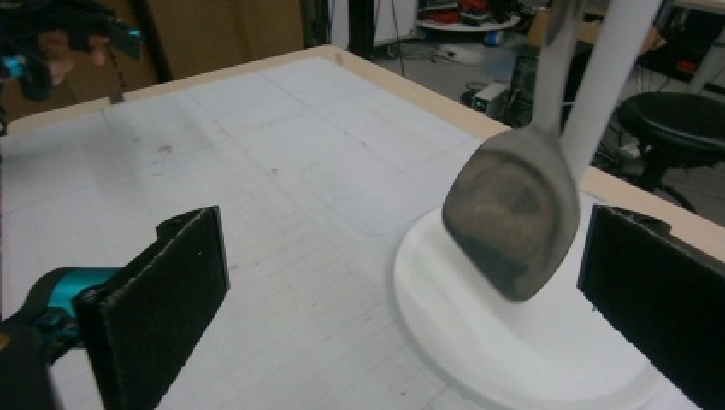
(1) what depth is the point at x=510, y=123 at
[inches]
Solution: approx. 68.3 in
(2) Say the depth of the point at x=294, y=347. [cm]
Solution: approx. 26.5 cm
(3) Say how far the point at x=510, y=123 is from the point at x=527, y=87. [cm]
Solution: approx. 18.6 cm
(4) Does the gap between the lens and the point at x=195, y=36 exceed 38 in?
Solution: yes
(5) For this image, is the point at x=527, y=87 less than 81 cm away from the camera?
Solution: no
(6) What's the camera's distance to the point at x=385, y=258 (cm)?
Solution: approx. 32.7 cm
